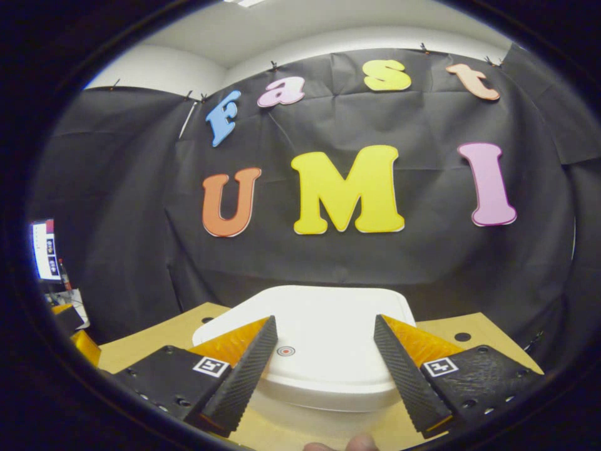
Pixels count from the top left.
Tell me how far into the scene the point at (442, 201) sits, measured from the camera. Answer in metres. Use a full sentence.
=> From the look of it, the point at (442, 201) is 0.457 m from the camera.
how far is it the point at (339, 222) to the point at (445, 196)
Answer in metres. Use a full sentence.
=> The vector from the point at (339, 222) to the point at (445, 196) has a length of 0.334 m.
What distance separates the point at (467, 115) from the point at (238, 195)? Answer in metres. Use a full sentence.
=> The point at (467, 115) and the point at (238, 195) are 0.904 m apart.
